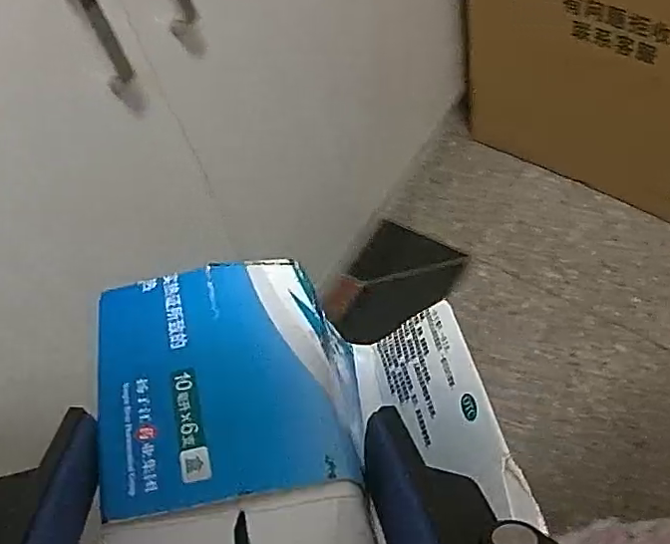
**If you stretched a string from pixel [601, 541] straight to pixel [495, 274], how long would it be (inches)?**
20.8 in

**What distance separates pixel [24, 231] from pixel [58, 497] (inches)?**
13.9 in

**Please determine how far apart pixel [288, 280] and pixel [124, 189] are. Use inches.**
14.3 in

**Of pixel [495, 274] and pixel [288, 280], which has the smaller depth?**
pixel [288, 280]

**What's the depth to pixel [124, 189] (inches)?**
17.9 in

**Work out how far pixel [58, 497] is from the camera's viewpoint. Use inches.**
3.4 in

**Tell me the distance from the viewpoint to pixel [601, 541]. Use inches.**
15.5 in

